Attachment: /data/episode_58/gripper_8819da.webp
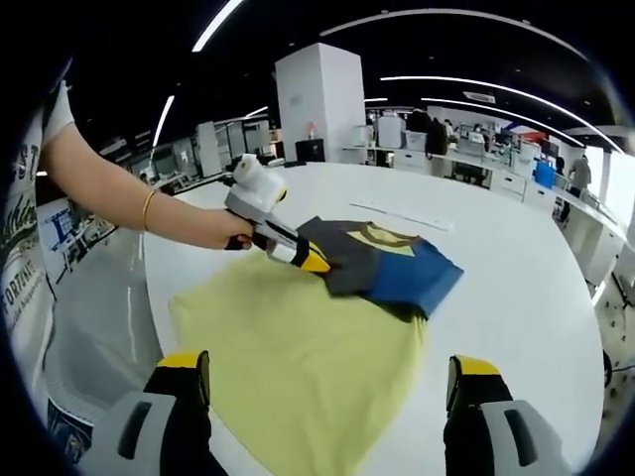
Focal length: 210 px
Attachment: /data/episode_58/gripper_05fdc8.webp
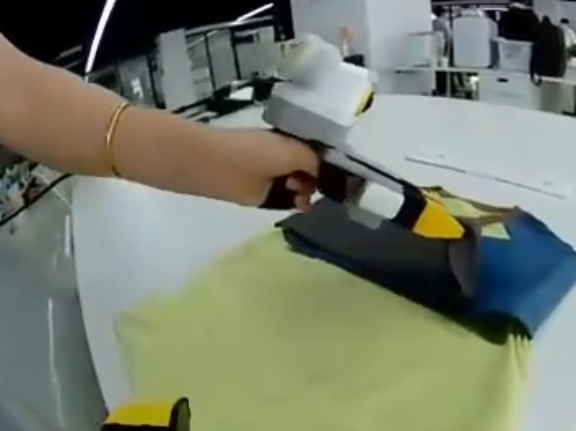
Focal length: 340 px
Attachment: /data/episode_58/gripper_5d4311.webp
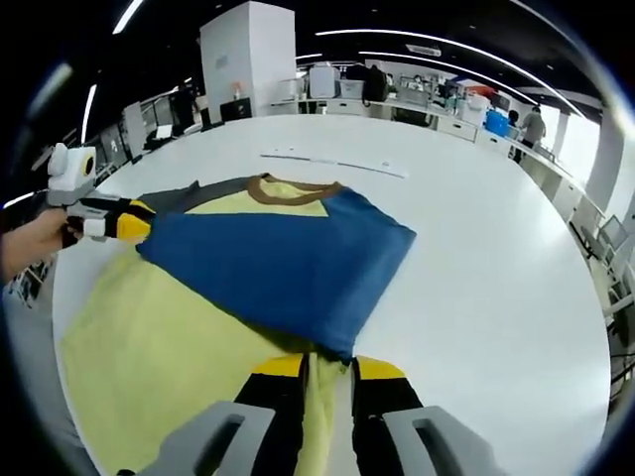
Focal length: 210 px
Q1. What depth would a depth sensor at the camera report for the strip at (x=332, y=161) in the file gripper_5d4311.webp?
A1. Close to 13.6 inches.

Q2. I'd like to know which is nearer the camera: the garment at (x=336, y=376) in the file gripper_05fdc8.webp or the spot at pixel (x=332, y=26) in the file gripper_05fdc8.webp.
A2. Going with the garment at (x=336, y=376) in the file gripper_05fdc8.webp.

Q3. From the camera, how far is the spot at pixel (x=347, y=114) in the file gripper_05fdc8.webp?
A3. Roughly 9.3 inches.

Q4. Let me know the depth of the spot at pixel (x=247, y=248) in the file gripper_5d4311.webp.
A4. 7.5 inches.

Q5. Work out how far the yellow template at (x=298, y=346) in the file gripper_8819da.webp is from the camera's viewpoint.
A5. Maybe 9.2 inches.

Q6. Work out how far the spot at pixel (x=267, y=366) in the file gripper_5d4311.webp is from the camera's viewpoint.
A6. Approximately 3.4 inches.

